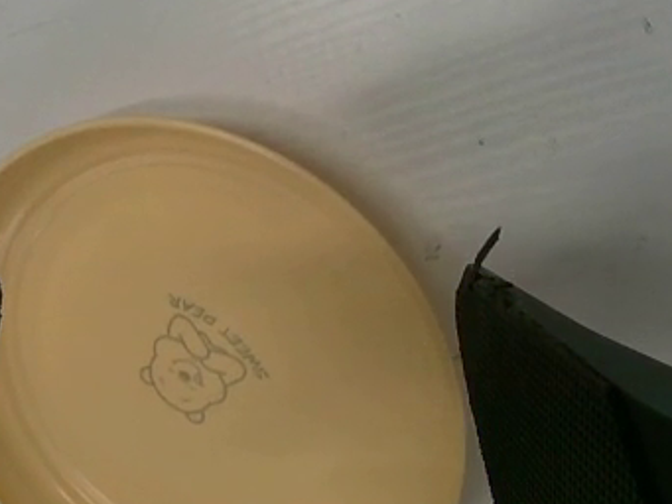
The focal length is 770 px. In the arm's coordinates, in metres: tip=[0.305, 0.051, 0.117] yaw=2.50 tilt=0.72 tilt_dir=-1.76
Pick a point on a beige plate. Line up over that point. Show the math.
Beige plate: pixel (221, 420)
Going straight down, the gripper lands at: (363, 170)
Error right in the picture ≈ -0.050 m
Error up in the picture ≈ -0.100 m
Picture right, in the arm's axes = (cos(yaw), sin(yaw)) = (cos(2.50), sin(2.50)) = (-0.801, 0.598)
Picture up, in the arm's axes = (-sin(yaw), cos(yaw)) = (-0.598, -0.801)
Move = error right · picture right + error up · picture up = -0.050 · (-0.801, 0.598) + (-0.100) · (-0.598, -0.801) = (0.100, 0.050) m
Target = tip + move = (0.305, 0.051) + (0.100, 0.050) = (0.405, 0.101) m
Length of the move = √(0.100² + 0.050²) = 0.112 m
Lined up to begin with (within 0.02 m)? 0.112 ≥ 0.02, so no
